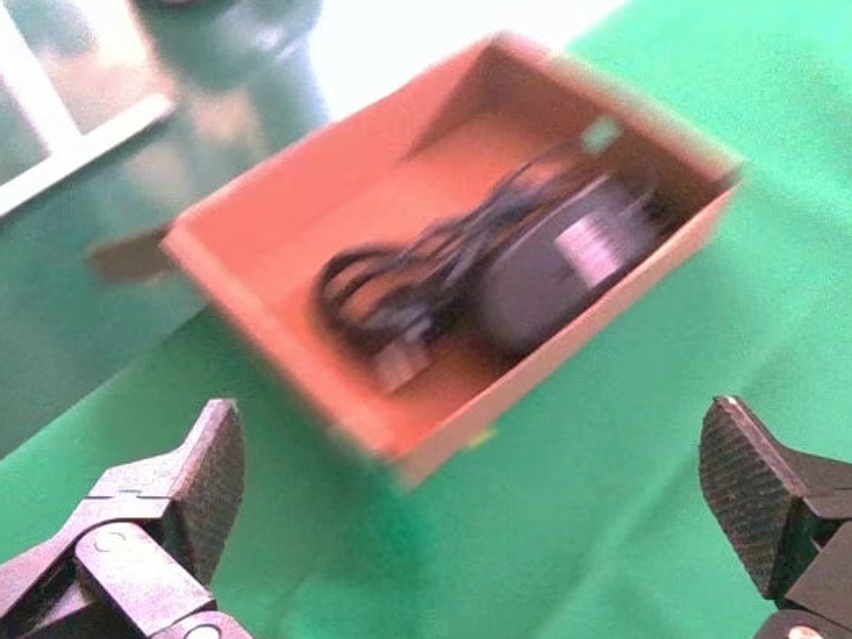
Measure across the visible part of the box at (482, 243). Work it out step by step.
Real size ~ 17.7 cm
Edge pixels: (367, 107), (573, 351)
Size in pixels = sqrt((573 - 367)**2 + (351 - 107)**2) = 319 px
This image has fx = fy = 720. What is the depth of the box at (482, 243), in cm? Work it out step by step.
Distance = focal length * real size / size in pixels = 720 * 17.7 / 319 = 39.9 cm
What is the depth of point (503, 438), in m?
0.354
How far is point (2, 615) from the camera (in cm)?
9.2
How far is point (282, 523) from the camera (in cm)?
34.0
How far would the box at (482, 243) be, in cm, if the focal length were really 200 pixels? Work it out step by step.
Distance = focal length * real size / size in pixels = 200 * 17.7 / 319 = 11.1 cm
